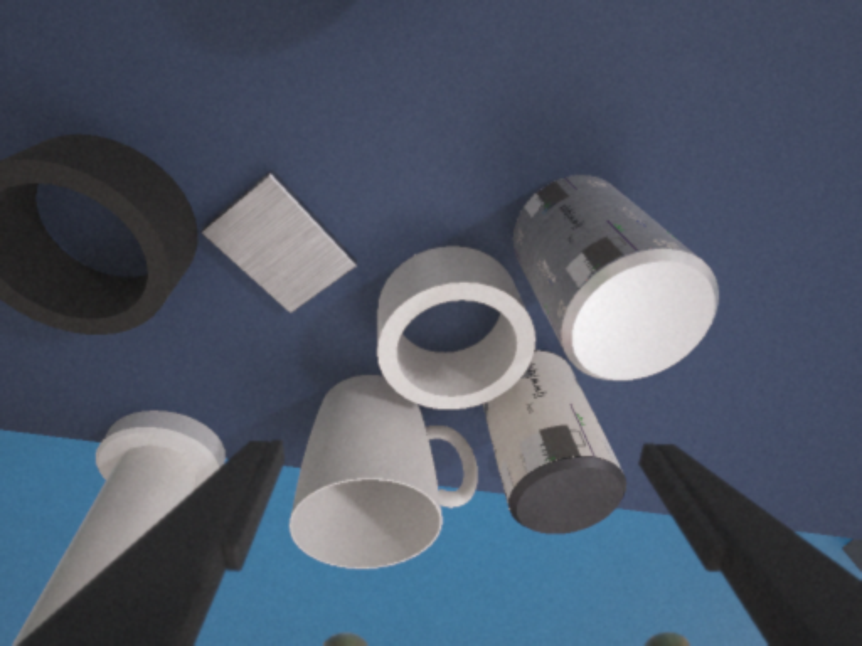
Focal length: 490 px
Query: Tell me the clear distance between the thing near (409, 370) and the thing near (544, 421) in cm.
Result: 1.1 centimeters
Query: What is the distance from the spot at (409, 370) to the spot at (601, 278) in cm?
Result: 15.3 centimeters
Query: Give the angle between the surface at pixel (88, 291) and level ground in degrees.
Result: 90 degrees
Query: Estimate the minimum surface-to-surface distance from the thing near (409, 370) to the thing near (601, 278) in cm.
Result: 1.0 centimeters
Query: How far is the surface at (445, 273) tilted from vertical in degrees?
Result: 0 degrees
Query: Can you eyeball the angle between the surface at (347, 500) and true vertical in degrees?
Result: 5 degrees
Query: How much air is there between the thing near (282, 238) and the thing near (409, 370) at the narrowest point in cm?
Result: 2.5 centimeters
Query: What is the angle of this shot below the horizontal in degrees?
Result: 55 degrees
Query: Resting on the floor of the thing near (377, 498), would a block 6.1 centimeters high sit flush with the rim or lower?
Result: yes
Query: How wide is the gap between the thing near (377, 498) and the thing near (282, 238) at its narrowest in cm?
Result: 7.2 centimeters
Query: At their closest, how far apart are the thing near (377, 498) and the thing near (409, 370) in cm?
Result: 1.8 centimeters
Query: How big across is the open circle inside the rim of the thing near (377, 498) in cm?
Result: 9.3 centimeters
